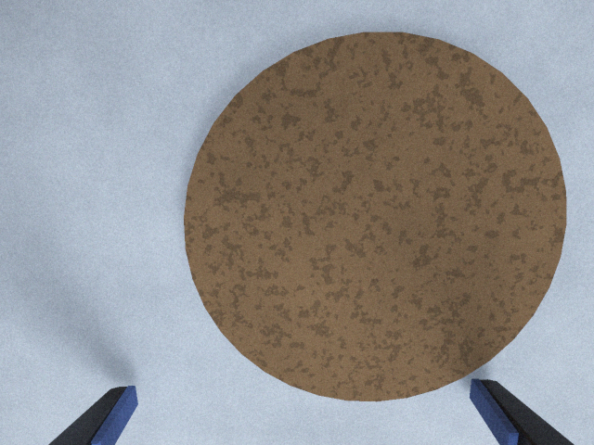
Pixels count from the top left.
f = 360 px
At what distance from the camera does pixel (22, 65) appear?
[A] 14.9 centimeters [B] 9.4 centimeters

[B]

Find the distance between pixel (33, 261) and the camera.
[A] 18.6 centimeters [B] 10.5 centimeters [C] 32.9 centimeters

[B]

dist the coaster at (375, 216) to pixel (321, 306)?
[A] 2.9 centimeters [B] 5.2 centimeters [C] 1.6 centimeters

[A]

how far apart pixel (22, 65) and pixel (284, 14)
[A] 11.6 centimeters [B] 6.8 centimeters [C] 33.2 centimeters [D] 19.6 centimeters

[B]

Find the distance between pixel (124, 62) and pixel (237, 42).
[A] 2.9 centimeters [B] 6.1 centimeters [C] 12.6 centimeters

[A]

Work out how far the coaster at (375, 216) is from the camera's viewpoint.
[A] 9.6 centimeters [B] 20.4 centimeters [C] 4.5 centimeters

[A]

